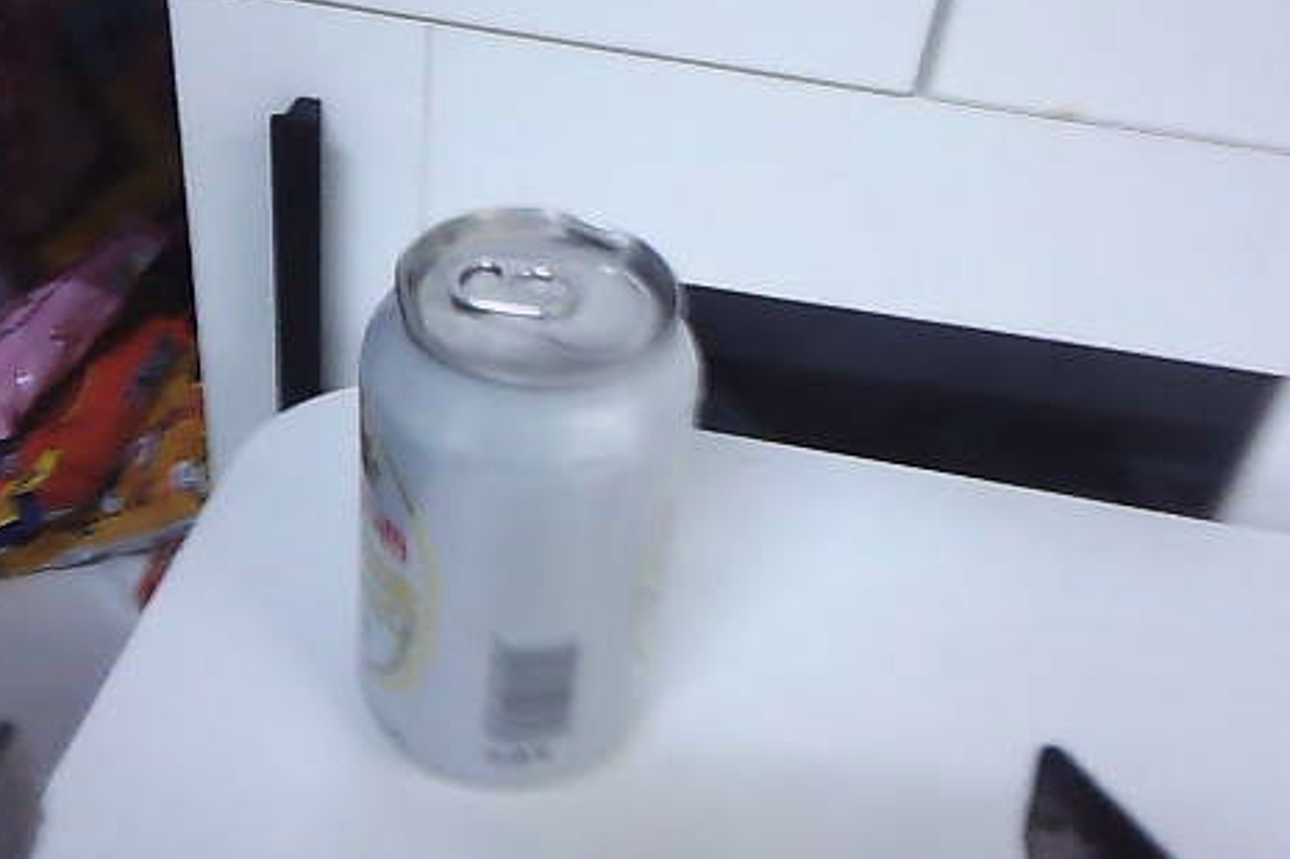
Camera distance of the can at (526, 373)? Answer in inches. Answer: I'd estimate 8.4 in.
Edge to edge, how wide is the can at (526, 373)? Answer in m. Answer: Roughly 0.057 m.
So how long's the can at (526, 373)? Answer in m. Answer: Somewhere around 0.122 m.
